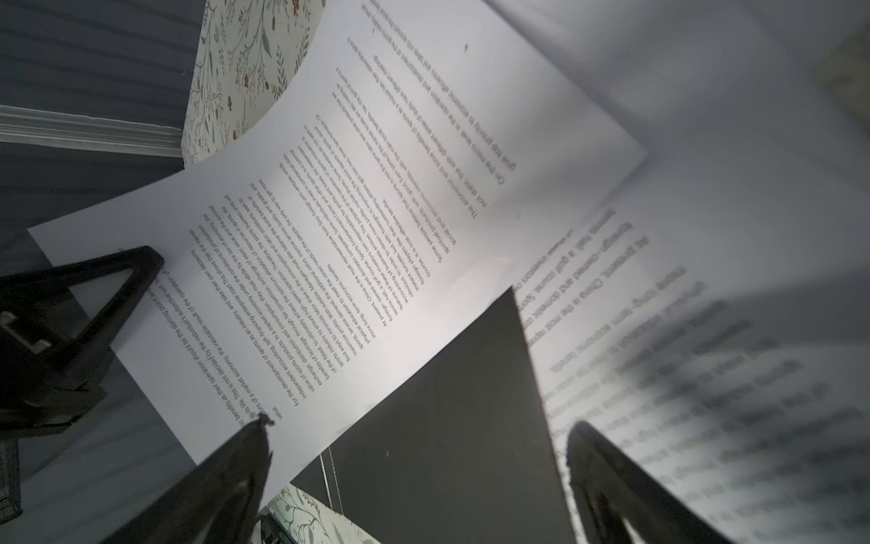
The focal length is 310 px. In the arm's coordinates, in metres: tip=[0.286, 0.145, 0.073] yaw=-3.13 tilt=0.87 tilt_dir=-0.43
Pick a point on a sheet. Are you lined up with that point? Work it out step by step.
Sheet: at (340, 240)
Going straight down, the gripper lands at: (516, 372)
Error right in the picture ≈ -0.111 m
Error up in the picture ≈ 0.050 m
Picture right, in the arm's axes = (cos(yaw), sin(yaw)) = (cos(-3.13), sin(-3.13)) = (-1.000, -0.012)
Picture up, in the arm's axes = (-sin(yaw), cos(yaw)) = (0.012, -1.000)
Move = error right * picture right + error up * picture up = -0.111 * (-1.000, -0.012) + 0.050 * (0.012, -1.000) = (0.112, -0.049) m
Goal = tip + move = (0.286, 0.145) + (0.112, -0.049) = (0.398, 0.096) m
Distance to move = sqrt(0.112^2 + (-0.049)^2) = 0.122 m
Lined up (within 0.02 m)? 0.122 >= 0.02, so no
